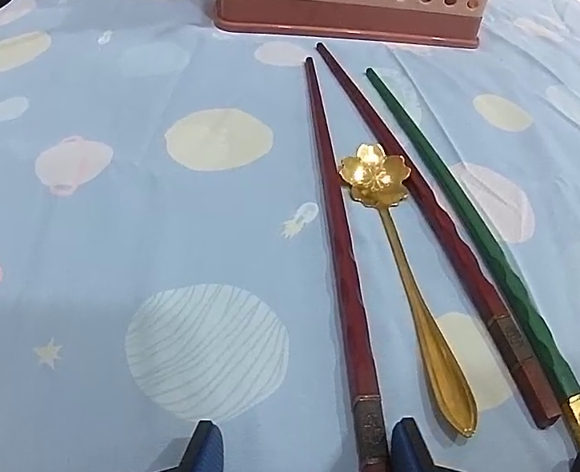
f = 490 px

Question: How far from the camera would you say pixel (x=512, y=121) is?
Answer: Somewhere near 9.7 inches.

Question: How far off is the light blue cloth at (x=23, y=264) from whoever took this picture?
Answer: I'd say 6.1 inches.

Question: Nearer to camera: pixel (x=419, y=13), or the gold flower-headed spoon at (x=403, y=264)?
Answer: The gold flower-headed spoon at (x=403, y=264) is in front.

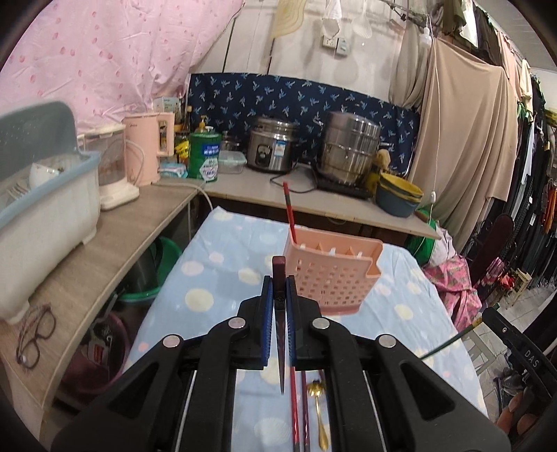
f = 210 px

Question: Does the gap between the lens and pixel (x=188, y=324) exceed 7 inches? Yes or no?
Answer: Yes

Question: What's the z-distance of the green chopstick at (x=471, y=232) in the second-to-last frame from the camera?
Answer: Around 7.2 inches.

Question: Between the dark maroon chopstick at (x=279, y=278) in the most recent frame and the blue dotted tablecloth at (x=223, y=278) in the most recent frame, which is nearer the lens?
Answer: The dark maroon chopstick, it seems.

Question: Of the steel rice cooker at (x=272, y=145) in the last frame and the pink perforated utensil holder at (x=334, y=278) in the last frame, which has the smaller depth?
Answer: the pink perforated utensil holder

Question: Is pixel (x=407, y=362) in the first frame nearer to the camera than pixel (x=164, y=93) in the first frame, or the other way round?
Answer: Going with pixel (x=407, y=362) in the first frame.

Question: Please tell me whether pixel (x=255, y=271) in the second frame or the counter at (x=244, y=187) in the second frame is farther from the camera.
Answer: It would be the counter at (x=244, y=187) in the second frame.

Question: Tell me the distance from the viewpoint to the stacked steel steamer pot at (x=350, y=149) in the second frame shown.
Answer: Estimated at 33.1 inches.

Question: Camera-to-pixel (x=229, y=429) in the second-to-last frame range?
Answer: 4.8 inches.

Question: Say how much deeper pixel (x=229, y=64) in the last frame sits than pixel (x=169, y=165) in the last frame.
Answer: by 10.1 inches

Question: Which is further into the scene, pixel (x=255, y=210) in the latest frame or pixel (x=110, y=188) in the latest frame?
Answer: That would be pixel (x=255, y=210) in the latest frame.

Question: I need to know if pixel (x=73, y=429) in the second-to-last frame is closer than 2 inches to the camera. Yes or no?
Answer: No

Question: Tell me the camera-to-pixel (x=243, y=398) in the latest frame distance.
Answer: Maybe 8.6 inches.

